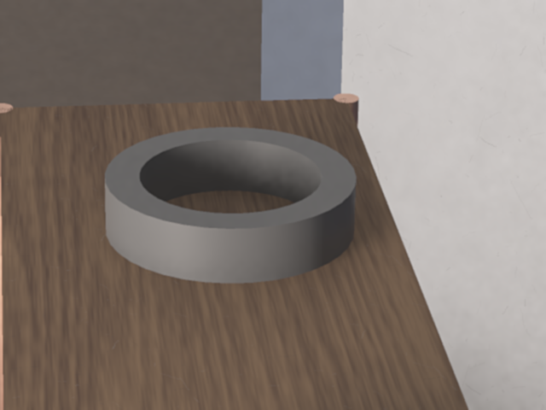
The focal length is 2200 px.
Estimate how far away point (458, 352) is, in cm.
214.0
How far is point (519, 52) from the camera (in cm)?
197.2
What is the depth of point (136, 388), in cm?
80.1
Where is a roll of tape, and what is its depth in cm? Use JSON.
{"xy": [229, 236], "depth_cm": 87.1}
